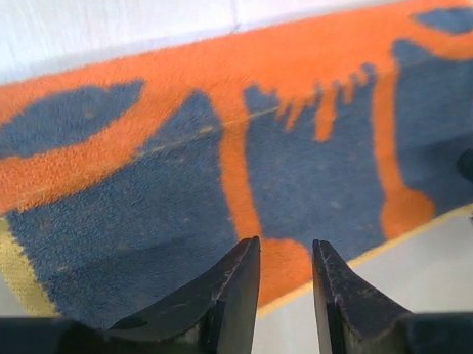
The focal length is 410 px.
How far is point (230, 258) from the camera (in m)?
0.124
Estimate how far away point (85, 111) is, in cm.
15.0
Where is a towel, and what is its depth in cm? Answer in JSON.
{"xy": [121, 172], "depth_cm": 15.7}
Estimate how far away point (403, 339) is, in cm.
3.6
